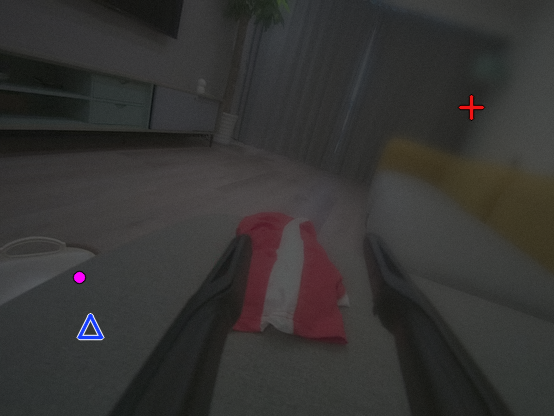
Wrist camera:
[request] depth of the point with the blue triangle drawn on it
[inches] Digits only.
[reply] 9.4
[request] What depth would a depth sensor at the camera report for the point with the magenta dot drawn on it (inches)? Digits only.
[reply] 11.9
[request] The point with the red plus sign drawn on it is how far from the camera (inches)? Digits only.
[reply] 123.5
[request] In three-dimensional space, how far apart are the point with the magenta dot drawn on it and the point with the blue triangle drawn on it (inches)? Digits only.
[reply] 3.3
